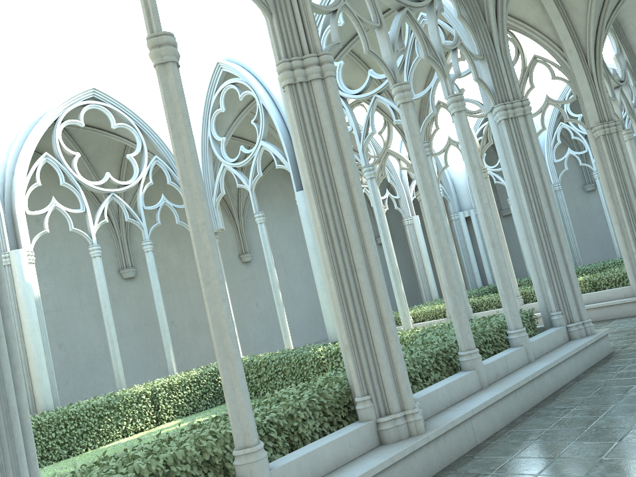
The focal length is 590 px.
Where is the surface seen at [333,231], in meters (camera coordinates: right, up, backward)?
(0.15, 0.07, -5.52)

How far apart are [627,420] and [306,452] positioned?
121 inches

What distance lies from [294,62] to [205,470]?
3.72 m

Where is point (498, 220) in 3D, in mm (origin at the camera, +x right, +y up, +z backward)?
(4429, 450, -14463)

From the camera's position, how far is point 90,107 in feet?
44.7

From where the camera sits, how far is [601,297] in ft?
42.3

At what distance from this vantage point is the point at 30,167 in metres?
16.6

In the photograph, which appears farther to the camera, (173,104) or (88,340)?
(88,340)

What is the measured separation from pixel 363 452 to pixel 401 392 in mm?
641

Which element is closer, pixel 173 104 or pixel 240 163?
pixel 173 104

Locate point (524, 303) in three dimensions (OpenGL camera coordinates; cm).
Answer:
(512, -161, -1456)

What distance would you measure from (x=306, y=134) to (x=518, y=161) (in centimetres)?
459

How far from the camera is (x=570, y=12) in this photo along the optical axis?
1236 cm

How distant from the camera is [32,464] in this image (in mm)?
3307

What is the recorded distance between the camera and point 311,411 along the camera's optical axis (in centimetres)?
536

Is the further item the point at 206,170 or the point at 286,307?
the point at 286,307

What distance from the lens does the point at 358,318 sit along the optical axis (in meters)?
5.45

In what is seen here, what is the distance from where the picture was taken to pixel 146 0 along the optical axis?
4.81 meters

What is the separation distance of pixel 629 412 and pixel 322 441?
3.09m

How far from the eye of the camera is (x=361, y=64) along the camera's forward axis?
1495 cm

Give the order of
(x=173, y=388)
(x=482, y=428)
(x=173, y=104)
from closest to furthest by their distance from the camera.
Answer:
(x=173, y=104) < (x=482, y=428) < (x=173, y=388)

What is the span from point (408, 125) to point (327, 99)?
1.66 meters

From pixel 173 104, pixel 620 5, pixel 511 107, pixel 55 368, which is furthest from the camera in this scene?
pixel 55 368
